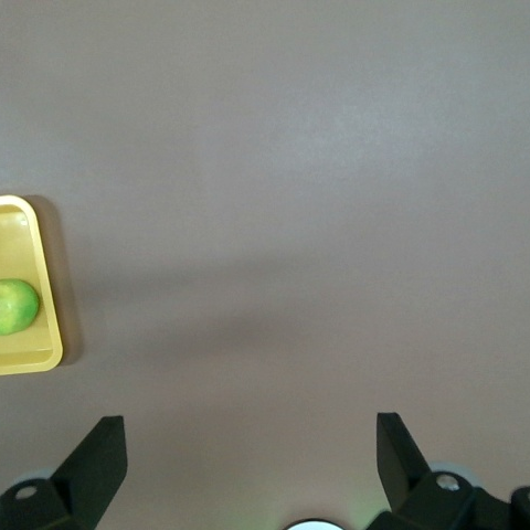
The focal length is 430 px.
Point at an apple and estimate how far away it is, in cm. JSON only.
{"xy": [4, 307], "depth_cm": 58.5}
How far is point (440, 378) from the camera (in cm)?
64.8
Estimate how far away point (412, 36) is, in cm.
56.5
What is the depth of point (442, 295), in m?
0.625
